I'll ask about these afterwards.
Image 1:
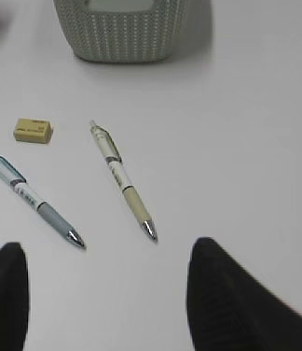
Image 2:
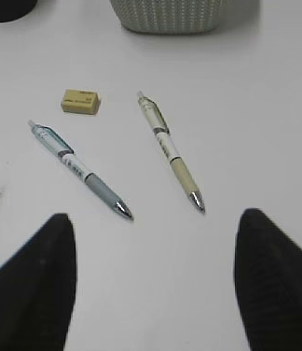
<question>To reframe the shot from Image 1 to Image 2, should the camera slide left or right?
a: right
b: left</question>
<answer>b: left</answer>
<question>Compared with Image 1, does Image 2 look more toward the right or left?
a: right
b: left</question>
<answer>b: left</answer>
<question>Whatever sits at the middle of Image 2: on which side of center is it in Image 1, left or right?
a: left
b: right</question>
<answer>a: left</answer>
